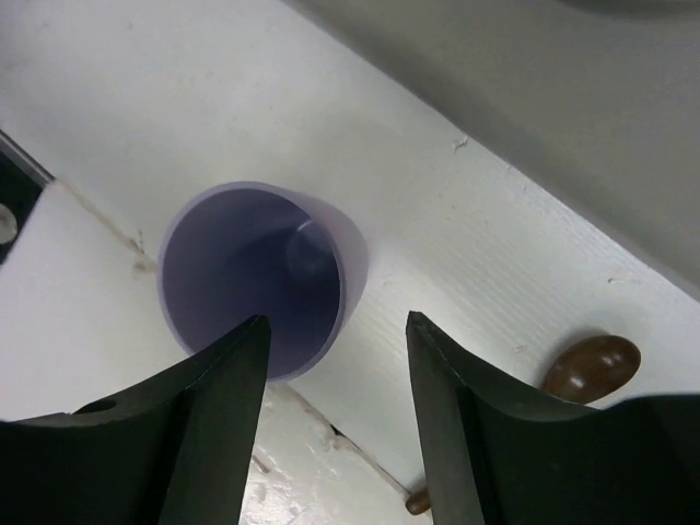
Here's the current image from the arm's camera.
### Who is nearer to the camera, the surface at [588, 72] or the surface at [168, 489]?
The surface at [168, 489].

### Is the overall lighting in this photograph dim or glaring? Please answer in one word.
Dim

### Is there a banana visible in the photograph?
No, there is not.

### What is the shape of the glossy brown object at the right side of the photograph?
The glossy brown object has a smooth, rounded oval shape.

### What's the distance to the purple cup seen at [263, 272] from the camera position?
235 millimeters.

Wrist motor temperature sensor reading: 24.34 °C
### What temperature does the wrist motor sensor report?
24.34 °C

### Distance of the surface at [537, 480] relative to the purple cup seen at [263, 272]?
200 millimeters.

